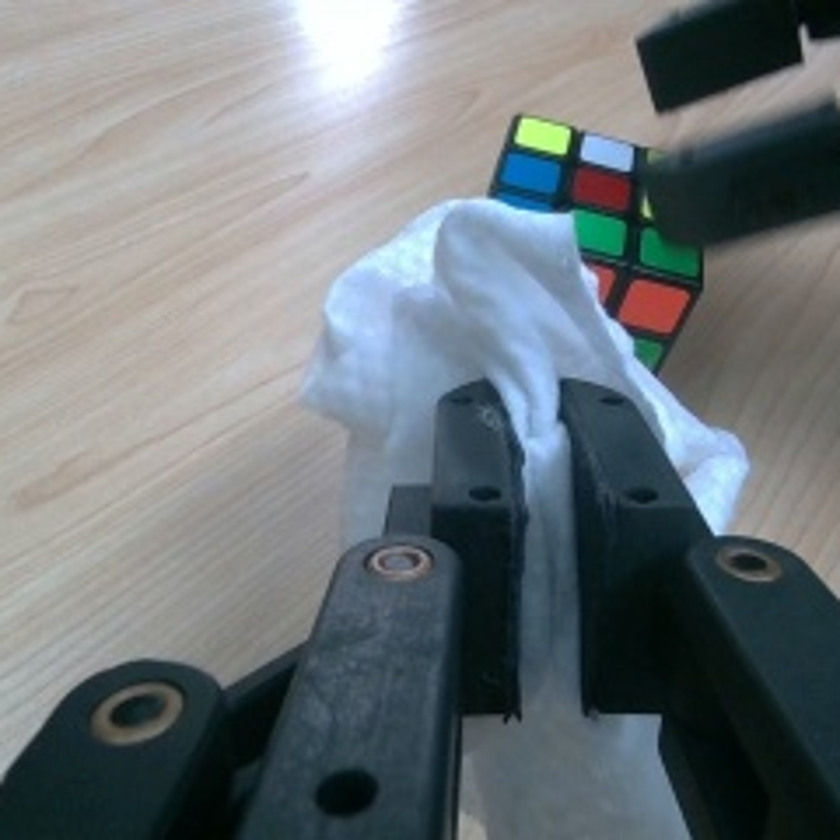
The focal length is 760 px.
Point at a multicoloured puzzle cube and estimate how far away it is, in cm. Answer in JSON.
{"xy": [565, 169], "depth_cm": 19.7}
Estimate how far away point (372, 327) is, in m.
0.11
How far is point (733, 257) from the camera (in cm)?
28.1
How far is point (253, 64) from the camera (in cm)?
31.5
